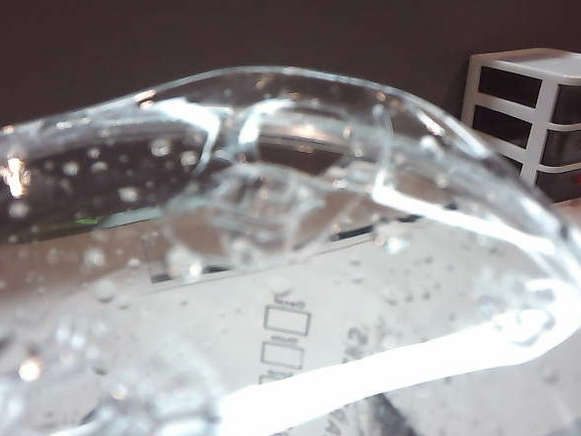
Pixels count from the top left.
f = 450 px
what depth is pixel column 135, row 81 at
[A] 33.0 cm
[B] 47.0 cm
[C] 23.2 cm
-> B
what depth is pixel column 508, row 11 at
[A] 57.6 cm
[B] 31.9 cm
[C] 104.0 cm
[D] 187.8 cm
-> A
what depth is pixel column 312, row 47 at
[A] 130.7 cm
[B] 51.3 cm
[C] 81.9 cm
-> B
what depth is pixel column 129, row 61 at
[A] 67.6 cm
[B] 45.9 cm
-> B
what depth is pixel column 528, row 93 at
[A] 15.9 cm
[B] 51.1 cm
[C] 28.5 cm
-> B
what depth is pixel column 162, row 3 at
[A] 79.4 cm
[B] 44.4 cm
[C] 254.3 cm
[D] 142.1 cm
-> B
